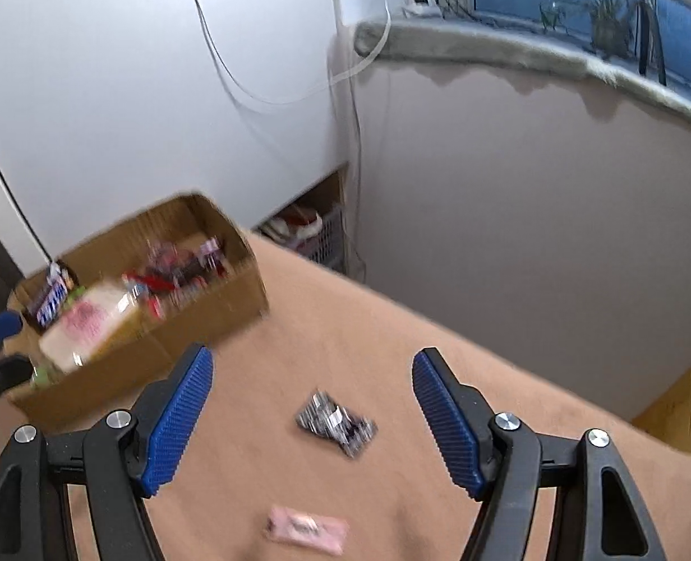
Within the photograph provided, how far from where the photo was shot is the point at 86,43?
0.833 ft

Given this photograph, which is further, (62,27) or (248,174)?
(248,174)

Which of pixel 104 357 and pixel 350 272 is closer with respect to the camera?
pixel 104 357

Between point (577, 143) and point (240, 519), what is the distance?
2.329 feet

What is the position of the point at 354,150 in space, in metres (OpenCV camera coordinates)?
(0.027, -0.310, 0.789)

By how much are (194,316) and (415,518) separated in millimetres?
230

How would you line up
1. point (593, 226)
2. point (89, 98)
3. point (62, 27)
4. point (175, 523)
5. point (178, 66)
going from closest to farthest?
point (175, 523) < point (62, 27) < point (89, 98) < point (178, 66) < point (593, 226)

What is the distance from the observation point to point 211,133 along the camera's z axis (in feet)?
1.598

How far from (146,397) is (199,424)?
0.643 feet

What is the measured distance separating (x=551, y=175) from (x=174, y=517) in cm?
73.5

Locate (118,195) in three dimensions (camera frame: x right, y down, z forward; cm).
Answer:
(-31.9, -11.8, 40.1)

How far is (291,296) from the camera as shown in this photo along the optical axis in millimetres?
341

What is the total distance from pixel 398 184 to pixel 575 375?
701mm

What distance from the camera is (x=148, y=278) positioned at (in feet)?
1.007

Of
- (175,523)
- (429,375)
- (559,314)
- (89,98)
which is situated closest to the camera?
(429,375)

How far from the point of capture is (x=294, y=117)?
622 mm

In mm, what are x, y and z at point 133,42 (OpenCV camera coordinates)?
(-268, -312, 308)

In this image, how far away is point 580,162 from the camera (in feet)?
1.661

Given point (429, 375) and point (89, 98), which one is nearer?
point (429, 375)

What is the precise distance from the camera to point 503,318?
2.722 ft

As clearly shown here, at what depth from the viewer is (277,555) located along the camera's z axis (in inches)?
7.02

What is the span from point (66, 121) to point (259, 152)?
1.174 ft

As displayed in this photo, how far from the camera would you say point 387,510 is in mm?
201
